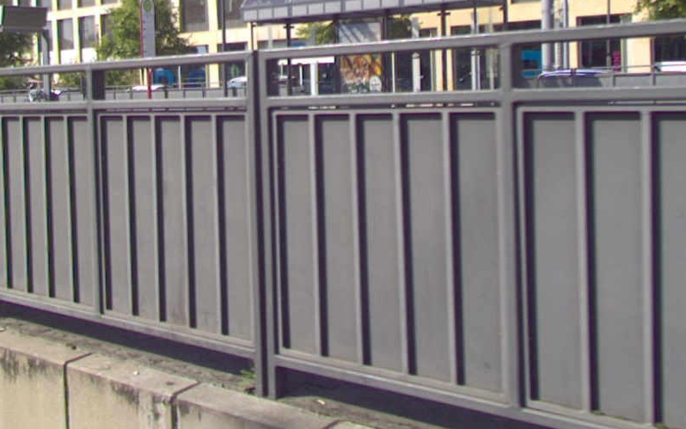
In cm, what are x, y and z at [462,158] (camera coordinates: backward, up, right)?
(-1385, 88, 185)

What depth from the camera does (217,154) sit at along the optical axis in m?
16.7

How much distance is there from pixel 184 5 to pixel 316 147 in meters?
34.1

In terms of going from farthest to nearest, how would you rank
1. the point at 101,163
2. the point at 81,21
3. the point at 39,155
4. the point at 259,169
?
the point at 81,21, the point at 39,155, the point at 101,163, the point at 259,169

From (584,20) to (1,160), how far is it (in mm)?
24333

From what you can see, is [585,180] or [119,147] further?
[119,147]

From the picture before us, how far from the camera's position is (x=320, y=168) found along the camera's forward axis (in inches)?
562

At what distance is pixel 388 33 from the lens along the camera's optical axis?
19025 mm

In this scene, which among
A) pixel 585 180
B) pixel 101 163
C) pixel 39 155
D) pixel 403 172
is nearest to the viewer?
pixel 585 180

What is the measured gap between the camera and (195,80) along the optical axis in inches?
95.8

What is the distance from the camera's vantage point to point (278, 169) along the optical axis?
14.9m

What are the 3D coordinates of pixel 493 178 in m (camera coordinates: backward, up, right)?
(-12.67, 0.52, 2.10)

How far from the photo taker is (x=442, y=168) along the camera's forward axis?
14048 millimetres

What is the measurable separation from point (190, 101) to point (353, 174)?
11354mm

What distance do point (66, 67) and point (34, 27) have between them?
153ft

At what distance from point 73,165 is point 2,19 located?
8856mm

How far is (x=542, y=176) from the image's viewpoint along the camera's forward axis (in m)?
12.3

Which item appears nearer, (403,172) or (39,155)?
(403,172)

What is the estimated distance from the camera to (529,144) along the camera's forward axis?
76.2 inches

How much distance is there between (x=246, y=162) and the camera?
16295 millimetres

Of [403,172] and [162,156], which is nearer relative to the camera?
[403,172]

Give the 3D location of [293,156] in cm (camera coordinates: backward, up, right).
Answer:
(-1567, 104, -91)

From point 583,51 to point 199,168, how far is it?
46.4 feet
